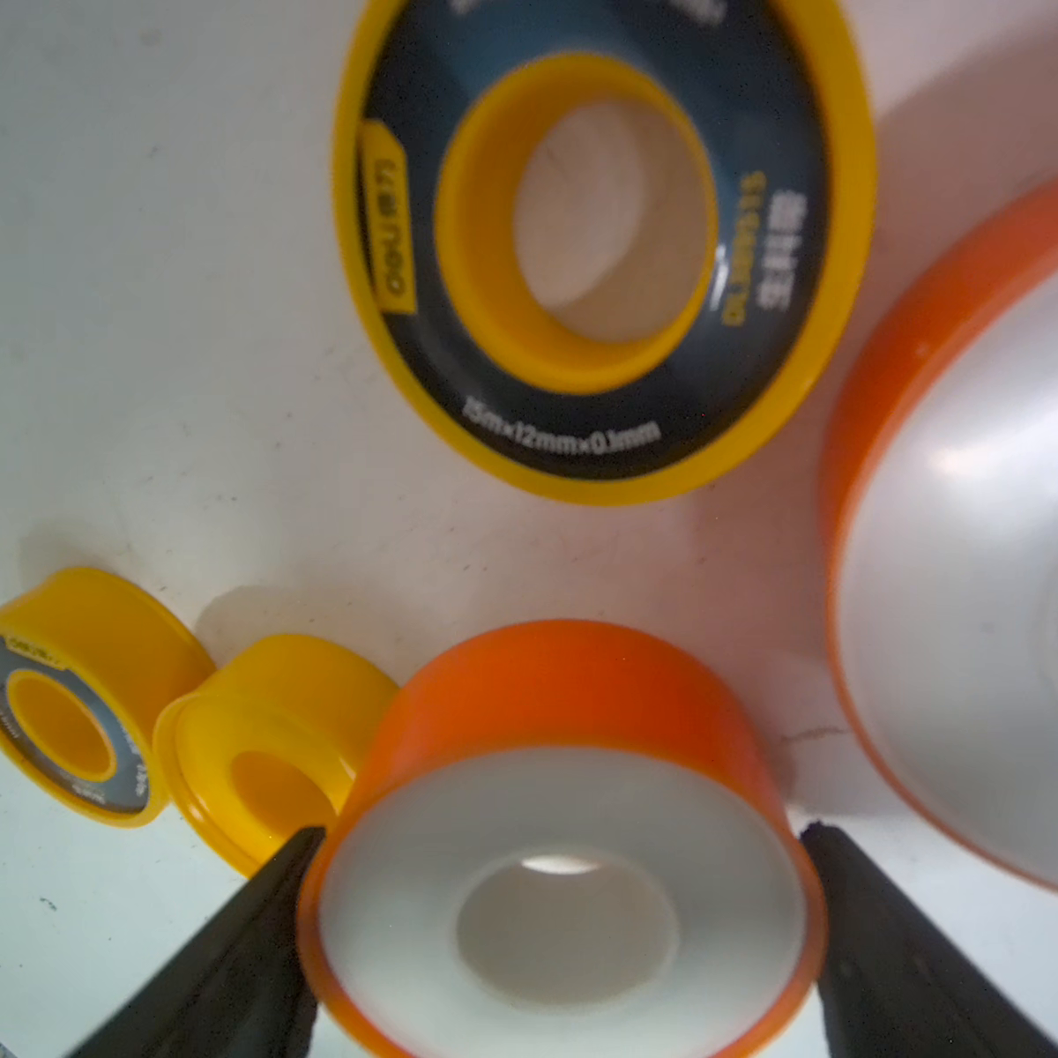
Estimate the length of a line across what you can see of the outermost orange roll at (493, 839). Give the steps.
Actual size ≈ 6.0 cm
Opposite edges: (327, 839), (794, 839)
Size in pixels = 794 − 327 = 467 px
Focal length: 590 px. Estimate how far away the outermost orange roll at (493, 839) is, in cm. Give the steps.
Depth = focal length × actual size ÷ size in pixels = 590 × 6.0 ÷ 467 = 7.6 cm
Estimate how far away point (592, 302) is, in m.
0.077
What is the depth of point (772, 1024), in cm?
8.6
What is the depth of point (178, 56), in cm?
8.0
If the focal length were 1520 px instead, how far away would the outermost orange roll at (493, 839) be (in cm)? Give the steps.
Depth = focal length × actual size ÷ size in pixels = 1520 × 6.0 ÷ 467 = 19.5 cm
